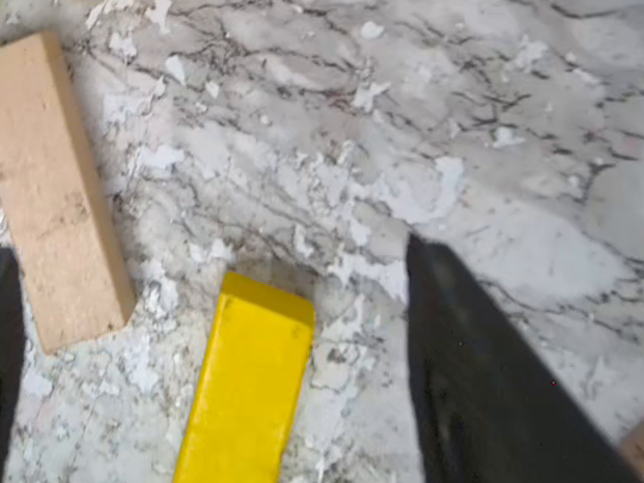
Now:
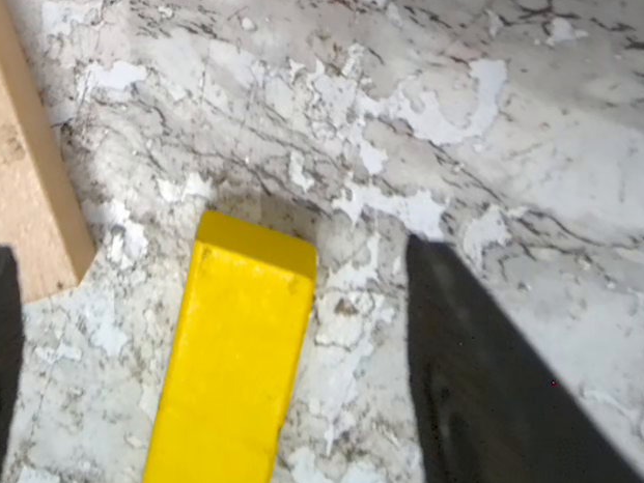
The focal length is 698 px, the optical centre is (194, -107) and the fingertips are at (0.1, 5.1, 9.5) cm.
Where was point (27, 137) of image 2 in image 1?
[90, 203]
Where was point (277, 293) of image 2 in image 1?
[283, 338]
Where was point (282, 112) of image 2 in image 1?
[290, 192]
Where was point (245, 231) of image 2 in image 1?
[258, 288]
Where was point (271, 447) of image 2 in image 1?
[274, 472]
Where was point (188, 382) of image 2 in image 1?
[209, 410]
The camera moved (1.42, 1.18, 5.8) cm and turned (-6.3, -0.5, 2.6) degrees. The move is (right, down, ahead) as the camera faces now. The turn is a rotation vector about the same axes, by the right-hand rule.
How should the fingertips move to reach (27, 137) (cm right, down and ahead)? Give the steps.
In image 1: (90, 203)
Lens distortion: small
Without the rotation = (90, 203) rotated by (6.3, 0.5, -2.6) degrees = (112, 119)
Disparity in x = 112 − 27 = 85 px
Pixels from centre = 112 − 194 = -82 px
Depth = (focal length × move right − pixels from centre × move ahead) / disparity = (698 × 1.42 − (-82) × 5.8) / 85 = (991.16 − (-475.6)) / 85 = 1466.76 / 85 = 17.3 cm
Right of the camera ≈ -4.1 cm
Down from the camera ≈ 5.6 cm
From the fingertips = (right, down, depth) − fingertips = (-4.1, 5.6, 17.3) − (0.1, 5.1, 9.5) = (-4.2, 0.5, 7.8) cm
Is that point where the fingertips would close? no
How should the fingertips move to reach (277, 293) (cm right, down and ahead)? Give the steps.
In image 1: (283, 338)
Lens distortion: small, but non-square pixels can throw off triangulation
Depth by eye ≈ 16.4 cm
Right of the camera ≈ 1.9 cm
Down from the camera ≈ 8.8 cm
From the fingertips = (right, down, depth) − fingertips = (1.9, 8.8, 16.4) − (0.1, 5.1, 9.5) = (1.8, 3.7, 6.9) cm
Is that point where the fingertips would close? no
